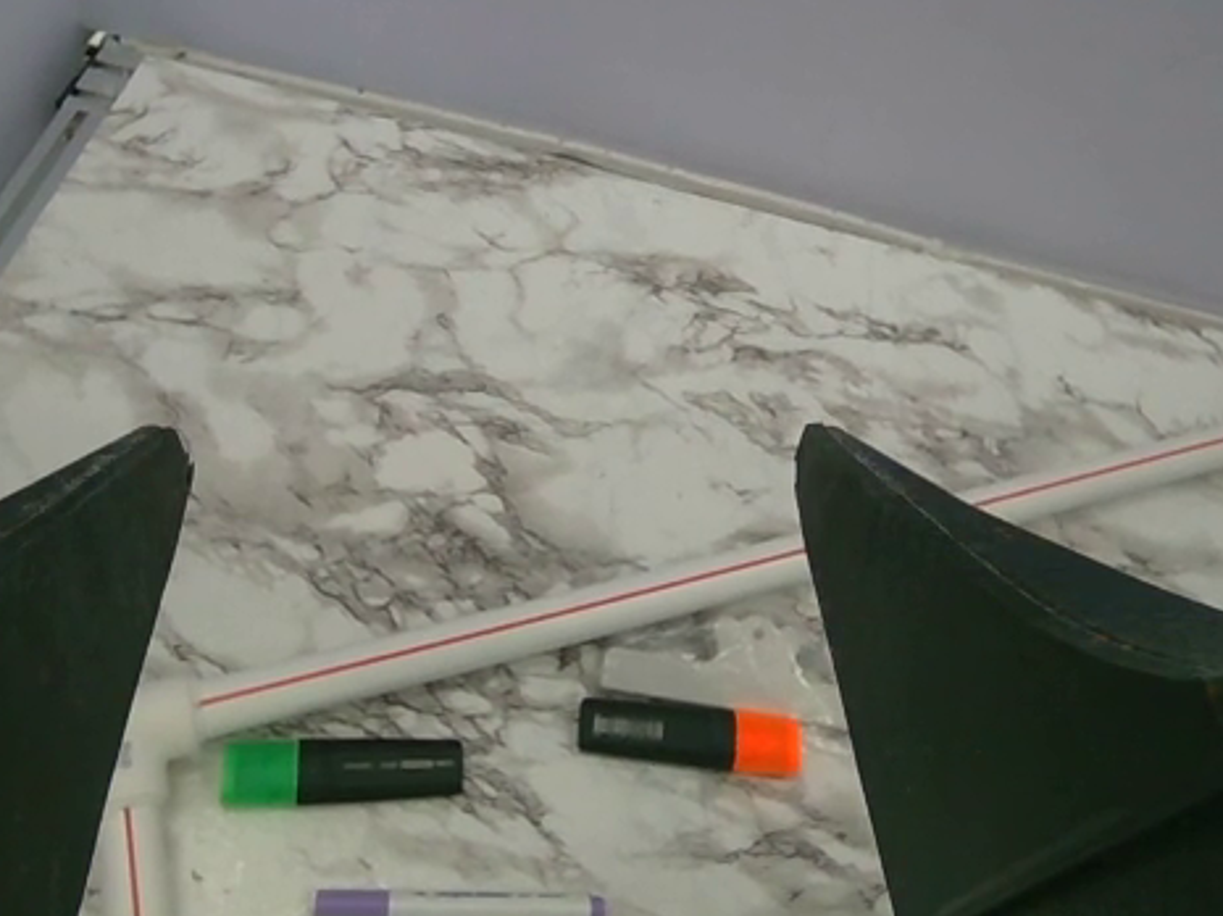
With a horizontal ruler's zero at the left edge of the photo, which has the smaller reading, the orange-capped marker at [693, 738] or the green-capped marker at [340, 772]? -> the green-capped marker
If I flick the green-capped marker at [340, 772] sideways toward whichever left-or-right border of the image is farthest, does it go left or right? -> right
